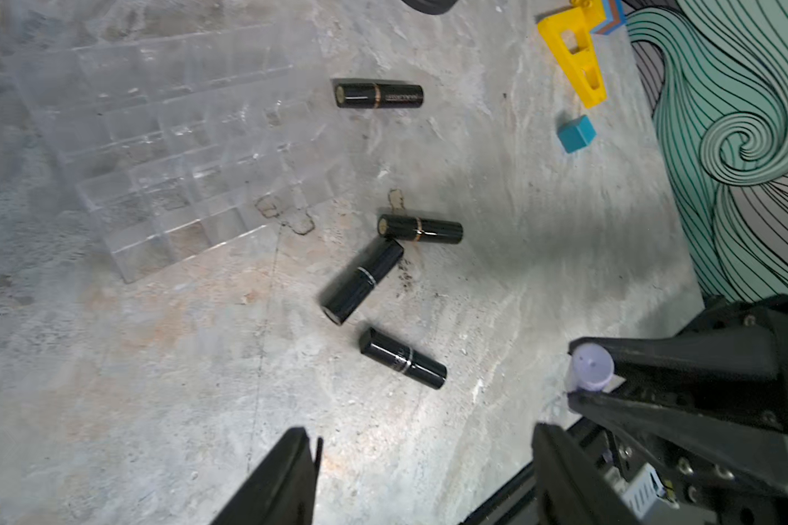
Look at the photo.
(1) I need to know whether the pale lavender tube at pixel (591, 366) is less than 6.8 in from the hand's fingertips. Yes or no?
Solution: Yes.
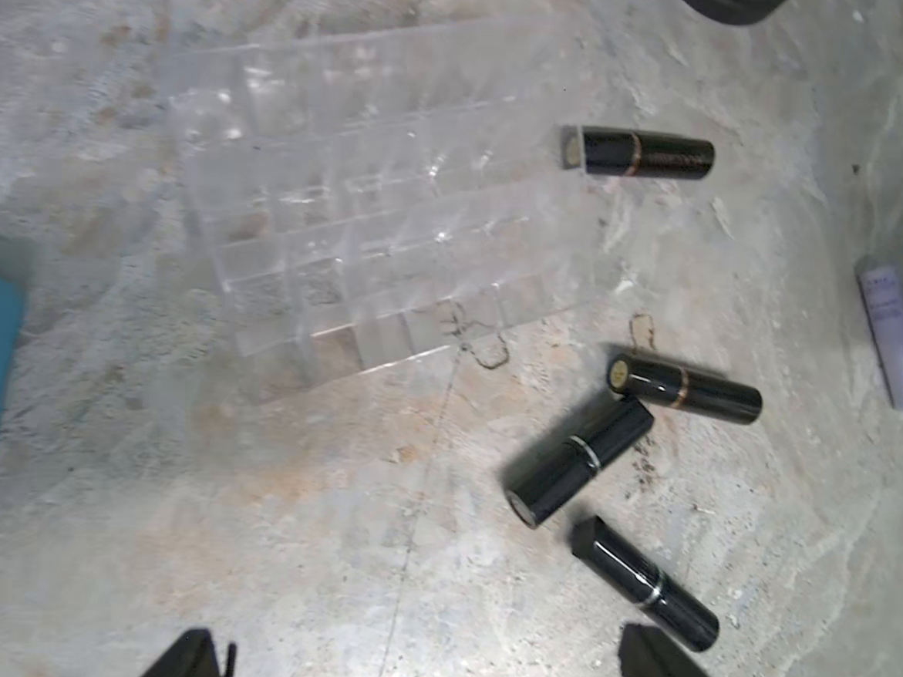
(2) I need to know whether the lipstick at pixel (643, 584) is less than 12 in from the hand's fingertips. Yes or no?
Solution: Yes.
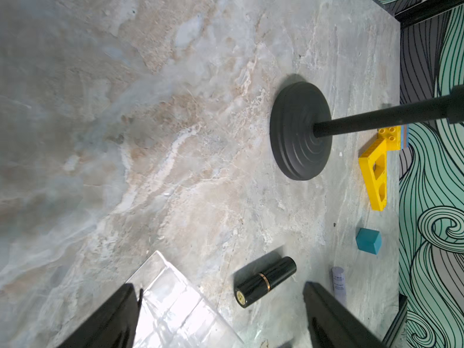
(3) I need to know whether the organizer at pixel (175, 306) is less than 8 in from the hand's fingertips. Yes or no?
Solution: Yes.
